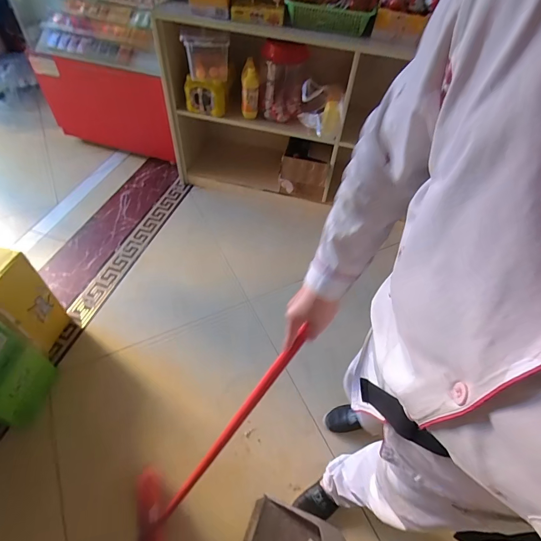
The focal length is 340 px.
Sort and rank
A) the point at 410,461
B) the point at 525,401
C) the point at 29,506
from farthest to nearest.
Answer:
the point at 29,506, the point at 410,461, the point at 525,401

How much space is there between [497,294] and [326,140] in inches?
58.13

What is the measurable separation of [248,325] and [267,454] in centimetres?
48.2

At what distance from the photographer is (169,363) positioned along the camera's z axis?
128.2cm

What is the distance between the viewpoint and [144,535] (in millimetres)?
895

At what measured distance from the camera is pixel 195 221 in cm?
169.2

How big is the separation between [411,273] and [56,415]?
1389mm

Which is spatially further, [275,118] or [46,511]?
[275,118]

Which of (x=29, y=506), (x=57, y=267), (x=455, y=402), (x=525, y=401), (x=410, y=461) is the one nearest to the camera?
(x=525, y=401)

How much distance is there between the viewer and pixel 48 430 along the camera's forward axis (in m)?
1.199

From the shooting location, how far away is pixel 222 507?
1.013 m

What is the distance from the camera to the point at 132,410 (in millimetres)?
1313

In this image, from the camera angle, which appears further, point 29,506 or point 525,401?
point 29,506

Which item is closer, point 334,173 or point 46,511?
point 46,511

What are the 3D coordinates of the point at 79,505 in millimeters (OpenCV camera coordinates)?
(-651, 798, 1161)

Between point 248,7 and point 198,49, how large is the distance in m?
0.253

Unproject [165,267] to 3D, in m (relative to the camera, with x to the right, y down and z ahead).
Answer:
(-0.490, -0.016, 1.588)

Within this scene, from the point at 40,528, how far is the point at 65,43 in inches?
82.46

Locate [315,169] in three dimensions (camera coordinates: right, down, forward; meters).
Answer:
(0.222, -0.493, 1.671)

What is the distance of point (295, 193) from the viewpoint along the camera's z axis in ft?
5.835

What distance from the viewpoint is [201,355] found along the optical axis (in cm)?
132.7

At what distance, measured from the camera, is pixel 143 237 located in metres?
1.684

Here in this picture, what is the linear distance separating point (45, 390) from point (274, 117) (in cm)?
143.3
